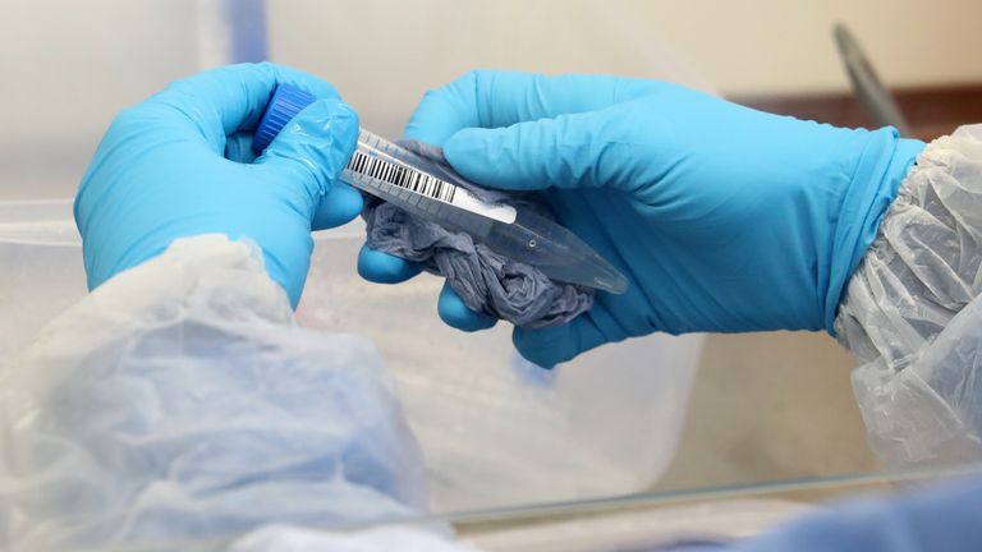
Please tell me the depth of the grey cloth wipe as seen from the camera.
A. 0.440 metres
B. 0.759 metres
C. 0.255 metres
A
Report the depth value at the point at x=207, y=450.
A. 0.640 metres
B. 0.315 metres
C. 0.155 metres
B
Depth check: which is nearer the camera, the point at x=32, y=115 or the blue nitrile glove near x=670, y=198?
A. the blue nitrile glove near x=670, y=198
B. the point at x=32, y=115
A
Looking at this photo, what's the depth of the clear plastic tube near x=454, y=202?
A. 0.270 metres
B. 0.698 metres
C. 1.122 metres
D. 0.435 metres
D
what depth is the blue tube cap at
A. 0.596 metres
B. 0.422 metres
B
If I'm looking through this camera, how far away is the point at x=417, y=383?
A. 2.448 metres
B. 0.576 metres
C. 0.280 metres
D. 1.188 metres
B
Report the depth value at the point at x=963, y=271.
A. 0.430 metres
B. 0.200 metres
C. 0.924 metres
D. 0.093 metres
A
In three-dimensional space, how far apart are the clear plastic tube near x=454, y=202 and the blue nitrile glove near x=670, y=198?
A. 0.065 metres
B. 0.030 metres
A
